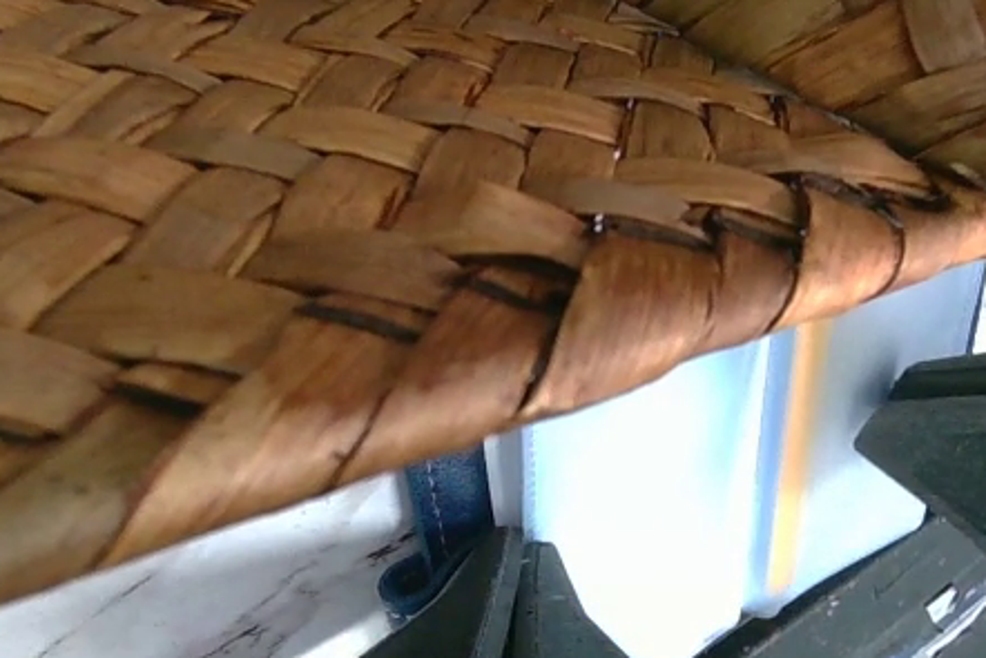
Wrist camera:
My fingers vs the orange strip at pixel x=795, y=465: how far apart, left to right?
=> 6.2 centimeters to the right.
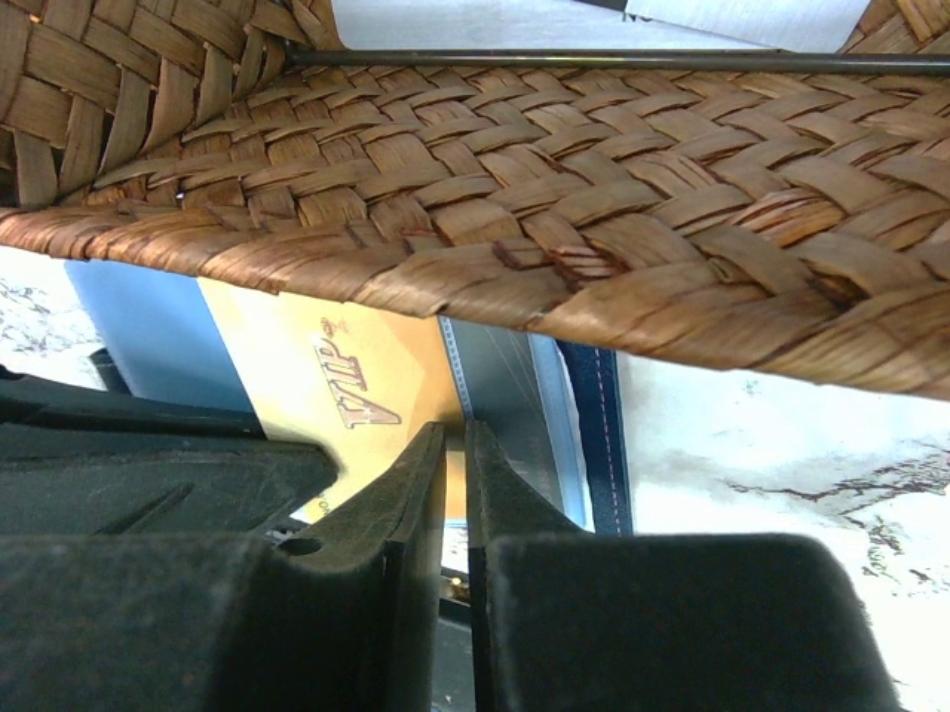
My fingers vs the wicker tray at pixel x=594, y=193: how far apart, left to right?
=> 1.9 centimeters to the right.
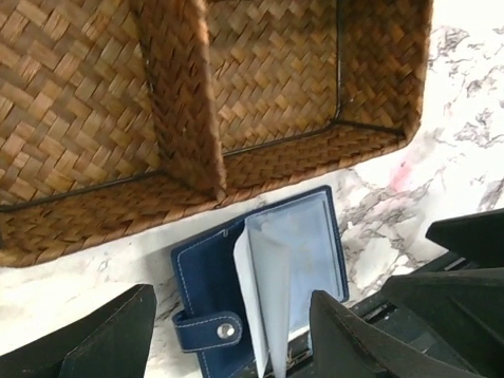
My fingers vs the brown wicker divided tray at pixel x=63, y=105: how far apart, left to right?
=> 9.2 centimeters to the left.
